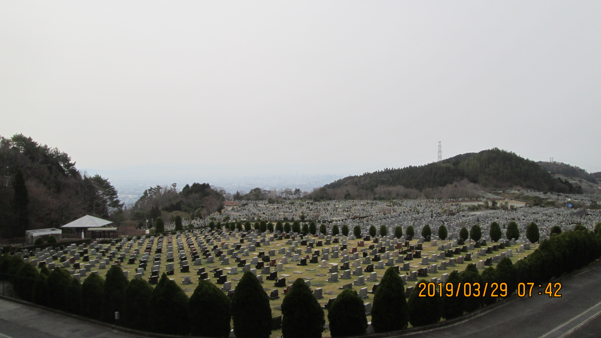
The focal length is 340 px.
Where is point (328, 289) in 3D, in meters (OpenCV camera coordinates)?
(1.16, 5.00, 14.24)

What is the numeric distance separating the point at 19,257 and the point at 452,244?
24045mm

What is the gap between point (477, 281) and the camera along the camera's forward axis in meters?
10.7

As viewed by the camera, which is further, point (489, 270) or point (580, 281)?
point (580, 281)

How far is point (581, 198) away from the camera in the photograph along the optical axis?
62812 millimetres

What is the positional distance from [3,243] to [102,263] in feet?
59.9

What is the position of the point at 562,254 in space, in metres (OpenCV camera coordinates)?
(10.83, 3.51, 14.20)

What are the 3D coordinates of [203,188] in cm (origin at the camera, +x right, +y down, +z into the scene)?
(-2160, 434, 7662)

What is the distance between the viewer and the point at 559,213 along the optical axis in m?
42.6

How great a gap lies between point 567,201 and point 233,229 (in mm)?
54701

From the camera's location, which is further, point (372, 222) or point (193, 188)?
point (193, 188)

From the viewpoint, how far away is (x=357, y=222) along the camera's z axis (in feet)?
123

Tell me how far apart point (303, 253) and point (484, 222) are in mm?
22483

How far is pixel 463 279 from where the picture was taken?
10.4 metres

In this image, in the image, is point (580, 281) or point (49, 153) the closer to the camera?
point (580, 281)

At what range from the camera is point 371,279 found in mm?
15625

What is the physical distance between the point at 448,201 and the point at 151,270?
5425 cm

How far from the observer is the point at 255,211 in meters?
54.8

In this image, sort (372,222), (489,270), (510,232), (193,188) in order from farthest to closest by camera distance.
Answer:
(193,188), (372,222), (510,232), (489,270)

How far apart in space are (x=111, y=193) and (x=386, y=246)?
52.6 meters

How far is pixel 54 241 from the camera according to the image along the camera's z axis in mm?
27453

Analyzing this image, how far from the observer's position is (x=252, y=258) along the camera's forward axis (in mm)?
21344

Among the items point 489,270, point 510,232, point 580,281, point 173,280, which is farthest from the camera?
point 510,232
